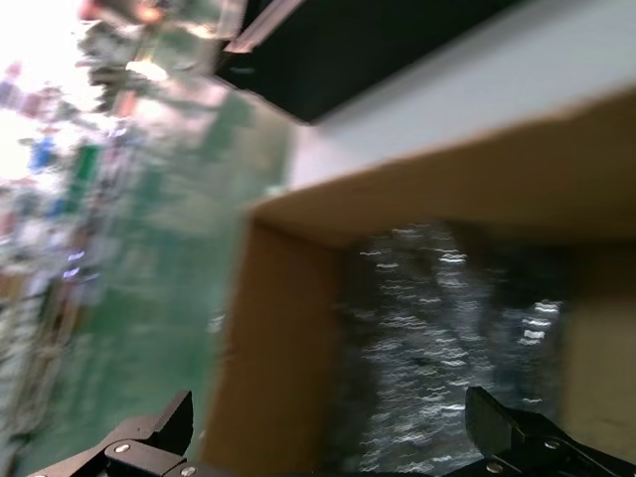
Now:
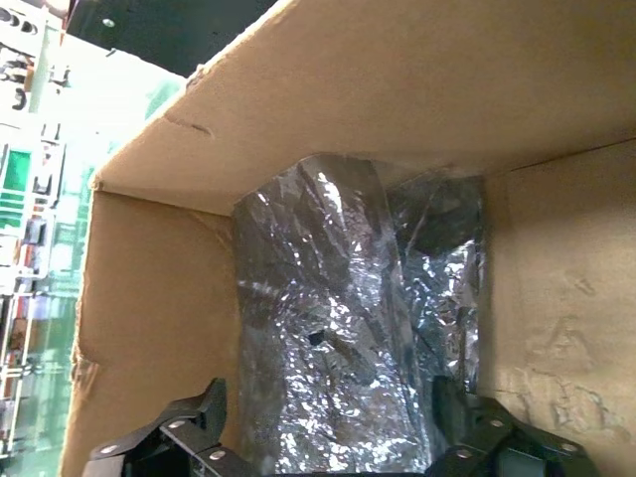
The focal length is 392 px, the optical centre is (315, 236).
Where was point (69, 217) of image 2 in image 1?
[126, 212]
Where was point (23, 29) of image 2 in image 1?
[121, 41]
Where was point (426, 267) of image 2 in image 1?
[518, 319]
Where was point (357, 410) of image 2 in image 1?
[445, 426]
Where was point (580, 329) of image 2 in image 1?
out of view
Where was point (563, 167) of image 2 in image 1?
out of view
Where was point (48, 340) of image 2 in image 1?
[88, 324]
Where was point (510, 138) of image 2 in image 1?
[606, 229]
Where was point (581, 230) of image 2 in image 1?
out of view
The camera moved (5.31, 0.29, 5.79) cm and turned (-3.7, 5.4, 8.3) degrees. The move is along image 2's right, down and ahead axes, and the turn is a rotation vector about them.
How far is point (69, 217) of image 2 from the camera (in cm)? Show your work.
Same point in image 1: (126, 212)
Lens distortion: small
Corrected for the turn = (126, 212) rotated by (3.7, -5.4, -8.3) degrees = (74, 217)
Disparity in x = 74 - 69 = 5 px, too small to triangulate
Depth ≈ 497.4 cm
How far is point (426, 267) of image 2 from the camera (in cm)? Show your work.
Same point in image 1: (518, 319)
Lens distortion: small
Corrected for the turn = (518, 319) rotated by (3.7, -5.4, -8.3) degrees = (479, 264)
Disparity in x = 479 - 426 = 53 px
Pixels from centre = 479 - 315 = 164 px
Depth = (focal length × move right - pixels from centre × move ahead) / disparity = (392 × 5.31 - 164 × 5.79) / 53 = (2081.52 - 949.56) / 53 = 1131.96 / 53 = 21.4 cm
